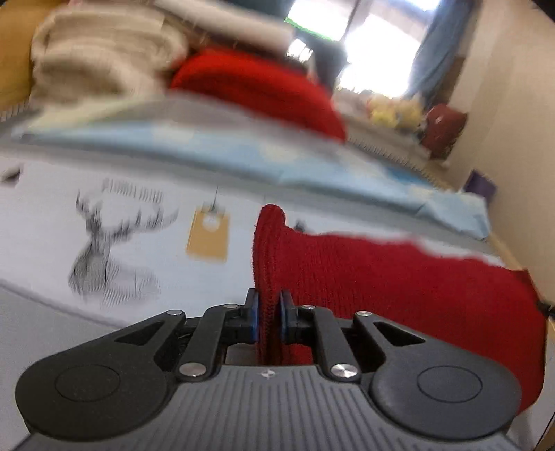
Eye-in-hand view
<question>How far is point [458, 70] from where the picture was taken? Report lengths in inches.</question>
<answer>Its depth is about 52.5 in.</answer>
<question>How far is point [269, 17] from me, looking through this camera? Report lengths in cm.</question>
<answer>Depth: 67.0 cm.</answer>
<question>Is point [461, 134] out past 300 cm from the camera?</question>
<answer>Nope.</answer>
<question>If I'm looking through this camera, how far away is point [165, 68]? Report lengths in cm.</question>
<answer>About 60.5 cm from the camera.</answer>
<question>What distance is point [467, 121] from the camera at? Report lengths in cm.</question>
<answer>Depth: 116.8 cm.</answer>
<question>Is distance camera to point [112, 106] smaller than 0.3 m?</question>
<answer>Nope.</answer>
